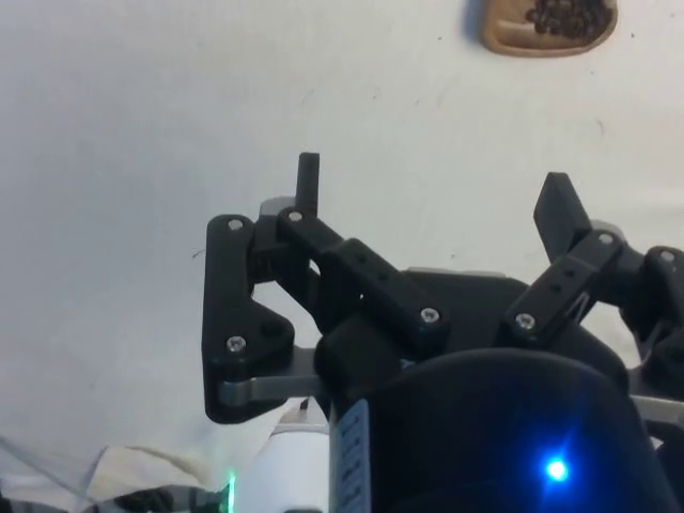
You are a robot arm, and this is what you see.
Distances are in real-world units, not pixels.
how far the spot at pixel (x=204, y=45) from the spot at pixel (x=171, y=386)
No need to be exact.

Just about 37cm.

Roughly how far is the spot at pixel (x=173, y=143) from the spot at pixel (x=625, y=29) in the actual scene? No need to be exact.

My estimate is 34cm.

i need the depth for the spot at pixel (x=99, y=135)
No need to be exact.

That's 48cm.

